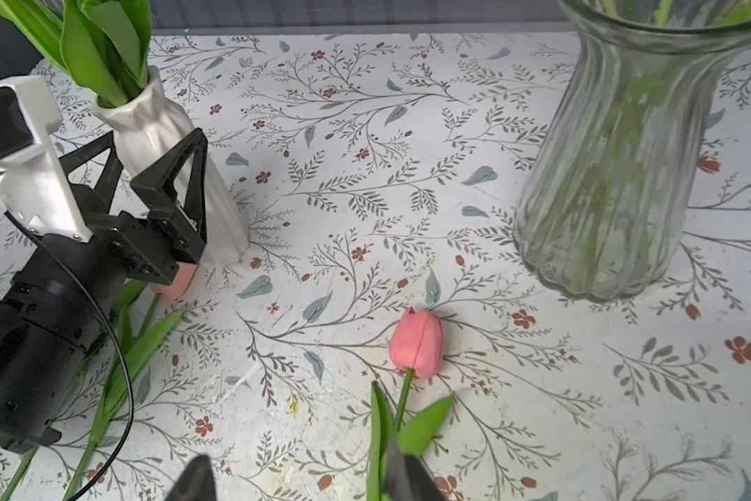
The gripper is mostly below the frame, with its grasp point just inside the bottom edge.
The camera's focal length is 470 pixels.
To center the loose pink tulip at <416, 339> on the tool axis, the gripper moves 7.2 cm right and 12.8 cm down.
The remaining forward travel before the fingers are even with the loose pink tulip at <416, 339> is 19.1 cm.
